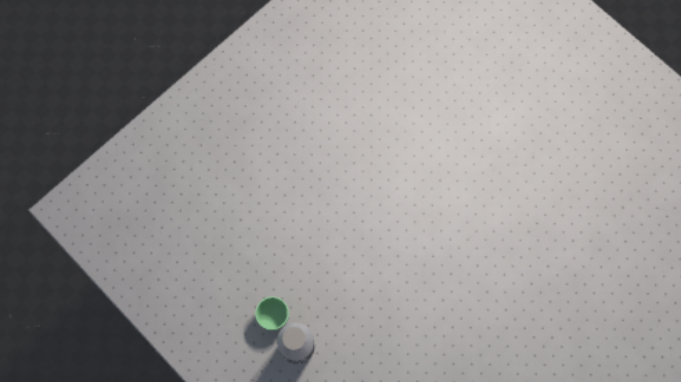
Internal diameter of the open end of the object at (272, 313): 44 millimetres
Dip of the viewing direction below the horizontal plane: 74 degrees
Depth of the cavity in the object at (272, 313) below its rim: 38 millimetres
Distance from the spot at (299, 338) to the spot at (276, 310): 141 millimetres
